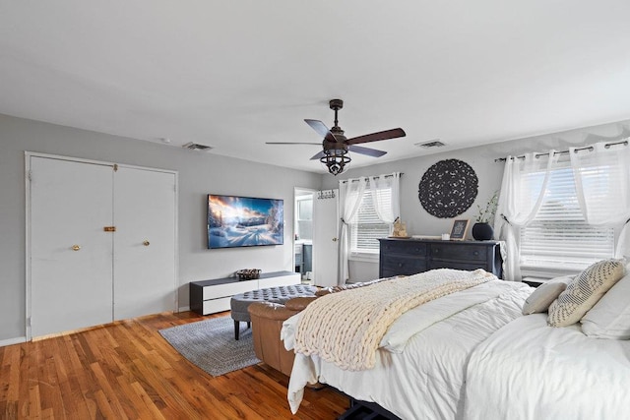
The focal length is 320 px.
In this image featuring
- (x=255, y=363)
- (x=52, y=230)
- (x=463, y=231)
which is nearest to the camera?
(x=255, y=363)

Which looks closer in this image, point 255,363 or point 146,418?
point 146,418

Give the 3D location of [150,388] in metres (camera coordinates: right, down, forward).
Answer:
(-1.34, 1.44, 2.60)

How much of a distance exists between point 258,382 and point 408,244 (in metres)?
2.97

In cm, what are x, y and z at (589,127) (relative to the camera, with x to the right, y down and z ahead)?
(328, -99, 384)

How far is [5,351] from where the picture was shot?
335cm

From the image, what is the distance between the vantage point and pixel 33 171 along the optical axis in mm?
3713

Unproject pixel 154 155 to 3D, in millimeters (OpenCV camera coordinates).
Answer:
(-2357, -793, 4691)

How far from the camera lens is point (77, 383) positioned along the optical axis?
2.68m

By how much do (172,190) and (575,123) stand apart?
5.35 m

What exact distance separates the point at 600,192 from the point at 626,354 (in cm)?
318

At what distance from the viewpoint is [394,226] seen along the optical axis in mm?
5391

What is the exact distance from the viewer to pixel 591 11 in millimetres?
1795

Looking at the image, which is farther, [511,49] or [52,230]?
[52,230]

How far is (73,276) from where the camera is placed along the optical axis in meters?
3.95

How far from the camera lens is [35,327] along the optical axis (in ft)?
12.1

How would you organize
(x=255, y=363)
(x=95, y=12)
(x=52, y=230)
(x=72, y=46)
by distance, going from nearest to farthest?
1. (x=95, y=12)
2. (x=72, y=46)
3. (x=255, y=363)
4. (x=52, y=230)

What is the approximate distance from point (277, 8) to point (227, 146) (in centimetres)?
325

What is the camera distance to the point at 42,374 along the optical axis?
284 centimetres

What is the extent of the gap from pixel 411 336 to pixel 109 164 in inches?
170

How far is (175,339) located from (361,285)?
7.50 ft

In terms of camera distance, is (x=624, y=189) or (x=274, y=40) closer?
(x=274, y=40)

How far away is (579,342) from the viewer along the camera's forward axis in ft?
4.71
